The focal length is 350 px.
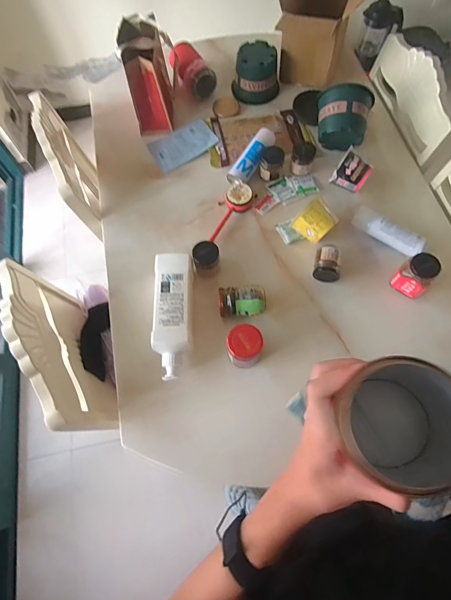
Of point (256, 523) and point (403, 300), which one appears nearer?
point (256, 523)

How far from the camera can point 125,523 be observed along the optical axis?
1.269m

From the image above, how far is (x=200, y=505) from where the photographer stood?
0.635 metres

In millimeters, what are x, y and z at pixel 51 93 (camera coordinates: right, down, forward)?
(-917, -1092, 1838)

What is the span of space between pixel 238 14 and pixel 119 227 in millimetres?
2150

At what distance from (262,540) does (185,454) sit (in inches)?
14.98

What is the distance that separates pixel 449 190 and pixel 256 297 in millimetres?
569

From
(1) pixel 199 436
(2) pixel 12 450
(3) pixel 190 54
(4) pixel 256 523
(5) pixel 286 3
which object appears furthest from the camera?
(2) pixel 12 450

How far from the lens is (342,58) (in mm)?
1058

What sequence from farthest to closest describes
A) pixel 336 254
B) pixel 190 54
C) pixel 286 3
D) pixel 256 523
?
pixel 190 54, pixel 286 3, pixel 336 254, pixel 256 523

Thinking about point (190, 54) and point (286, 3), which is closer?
point (286, 3)

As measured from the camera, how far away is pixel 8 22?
1.593 m

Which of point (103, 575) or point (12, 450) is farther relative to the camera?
point (12, 450)

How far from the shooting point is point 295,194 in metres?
0.881

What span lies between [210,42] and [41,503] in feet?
5.597

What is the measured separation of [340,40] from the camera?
93.6 cm

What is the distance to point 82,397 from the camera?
2.251 ft

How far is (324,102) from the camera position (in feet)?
2.936

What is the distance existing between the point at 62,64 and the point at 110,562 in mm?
2252

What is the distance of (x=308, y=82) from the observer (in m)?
1.017

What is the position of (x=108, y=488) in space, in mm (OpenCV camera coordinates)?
(-439, 711, 1311)

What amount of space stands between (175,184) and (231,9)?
1.972 metres

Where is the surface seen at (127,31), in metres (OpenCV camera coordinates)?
(-0.246, -0.679, 0.877)
